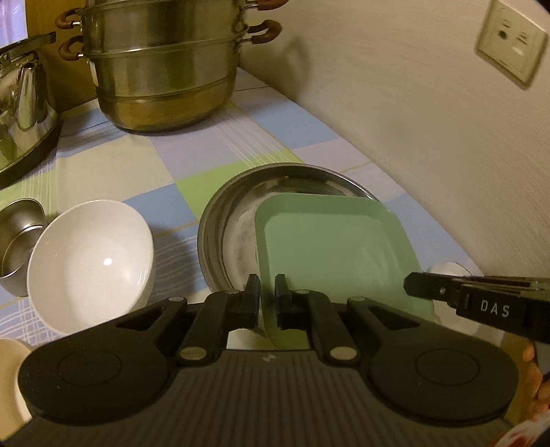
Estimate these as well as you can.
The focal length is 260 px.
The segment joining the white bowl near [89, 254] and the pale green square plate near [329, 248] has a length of 22 cm.
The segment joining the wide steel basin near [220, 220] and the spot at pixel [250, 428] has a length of 22 cm.
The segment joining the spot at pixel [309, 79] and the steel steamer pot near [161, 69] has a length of 29 cm.
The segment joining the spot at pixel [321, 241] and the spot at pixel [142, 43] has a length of 32 cm.
